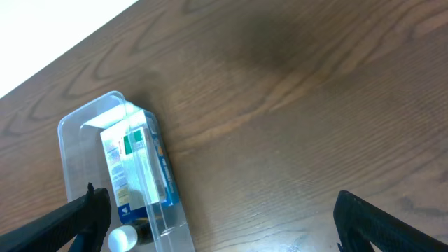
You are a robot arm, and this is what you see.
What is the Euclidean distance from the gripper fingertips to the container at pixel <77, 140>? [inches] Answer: 14.6
